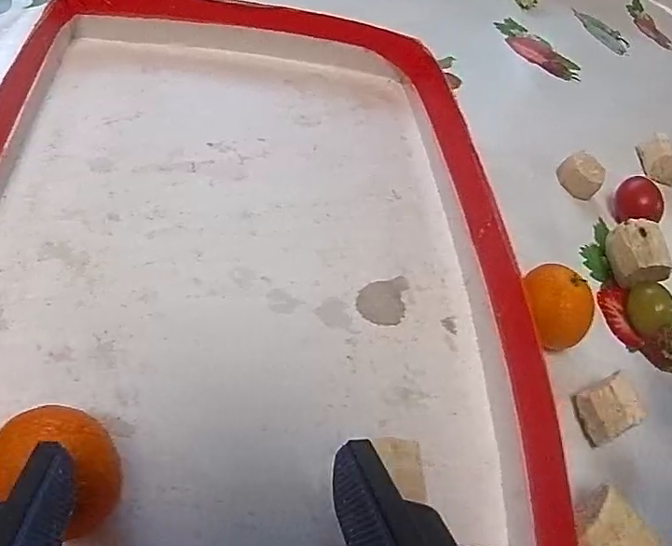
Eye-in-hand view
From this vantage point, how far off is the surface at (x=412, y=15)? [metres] 0.409 metres
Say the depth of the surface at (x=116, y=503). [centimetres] 14.6 centimetres
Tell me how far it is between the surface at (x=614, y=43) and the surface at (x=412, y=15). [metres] 0.296 metres
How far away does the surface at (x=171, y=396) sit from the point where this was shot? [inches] 6.8 inches
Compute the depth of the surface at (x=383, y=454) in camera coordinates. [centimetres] 15.7 centimetres
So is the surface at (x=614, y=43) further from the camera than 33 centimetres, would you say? yes
